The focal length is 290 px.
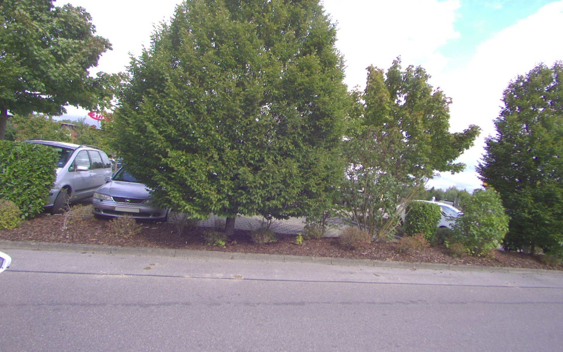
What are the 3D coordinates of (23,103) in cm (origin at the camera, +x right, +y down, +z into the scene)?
(-828, -247, 924)

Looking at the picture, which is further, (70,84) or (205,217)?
(70,84)

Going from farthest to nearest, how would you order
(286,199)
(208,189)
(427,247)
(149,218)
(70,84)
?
(70,84)
(427,247)
(149,218)
(286,199)
(208,189)

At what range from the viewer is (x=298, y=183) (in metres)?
5.28

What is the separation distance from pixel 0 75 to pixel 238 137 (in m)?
5.55

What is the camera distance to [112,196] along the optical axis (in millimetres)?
6436

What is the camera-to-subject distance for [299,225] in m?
10.5

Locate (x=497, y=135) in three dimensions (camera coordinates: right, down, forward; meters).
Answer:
(6.98, -1.51, 9.41)

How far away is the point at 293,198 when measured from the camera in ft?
17.9

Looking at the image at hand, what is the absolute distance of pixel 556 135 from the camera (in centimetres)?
789

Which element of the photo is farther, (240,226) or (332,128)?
(240,226)

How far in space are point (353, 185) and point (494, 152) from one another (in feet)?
18.4

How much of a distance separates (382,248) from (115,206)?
20.2 ft

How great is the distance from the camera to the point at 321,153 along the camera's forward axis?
5.65 metres

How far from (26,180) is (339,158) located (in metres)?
6.00

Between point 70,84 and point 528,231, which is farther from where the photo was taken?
point 70,84

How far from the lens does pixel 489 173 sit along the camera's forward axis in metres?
9.10

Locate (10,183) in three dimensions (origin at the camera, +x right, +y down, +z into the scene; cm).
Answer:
(-497, -1, 527)

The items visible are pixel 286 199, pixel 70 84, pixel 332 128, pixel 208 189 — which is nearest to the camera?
pixel 208 189

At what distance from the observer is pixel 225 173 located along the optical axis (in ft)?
15.8

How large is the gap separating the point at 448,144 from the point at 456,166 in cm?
199

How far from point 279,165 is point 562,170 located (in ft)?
25.4

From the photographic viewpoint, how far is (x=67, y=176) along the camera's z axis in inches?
272
